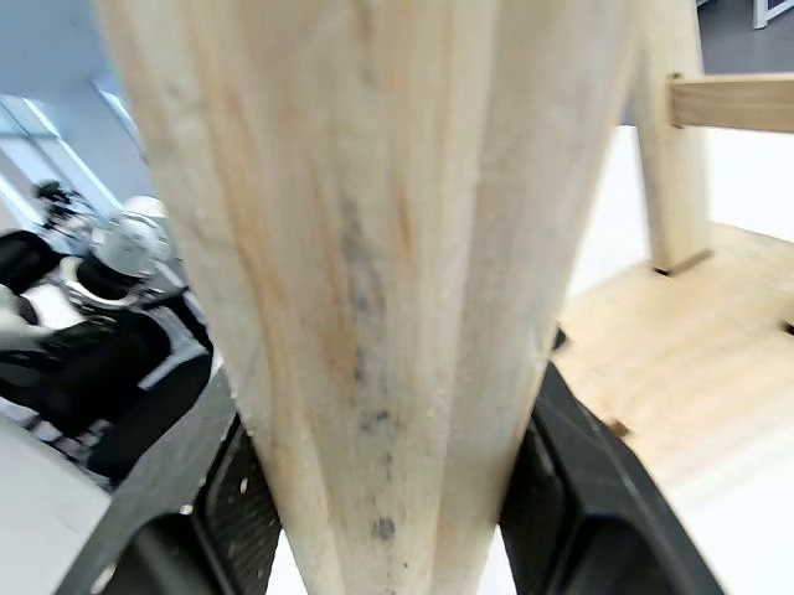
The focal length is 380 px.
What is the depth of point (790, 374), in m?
0.199
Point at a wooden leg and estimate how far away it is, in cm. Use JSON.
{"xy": [674, 164], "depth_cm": 25.1}
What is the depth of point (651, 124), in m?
0.242
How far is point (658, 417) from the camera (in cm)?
21.4
